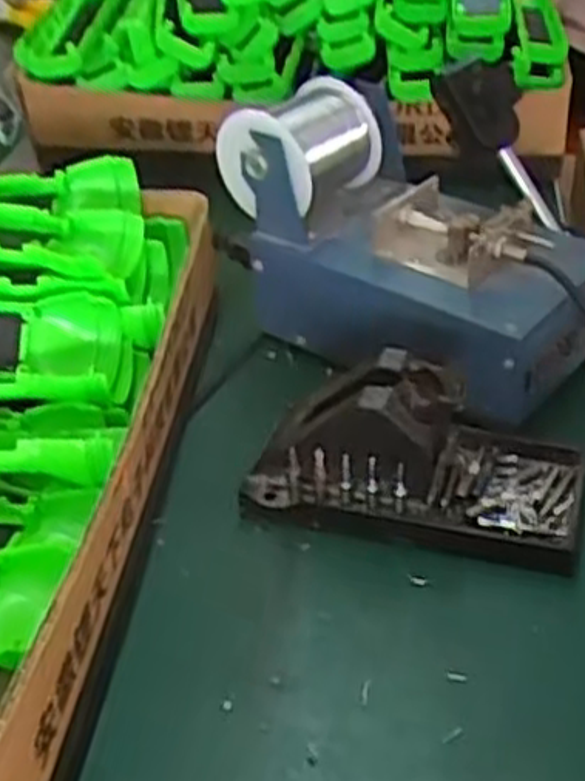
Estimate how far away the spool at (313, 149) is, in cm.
57.6
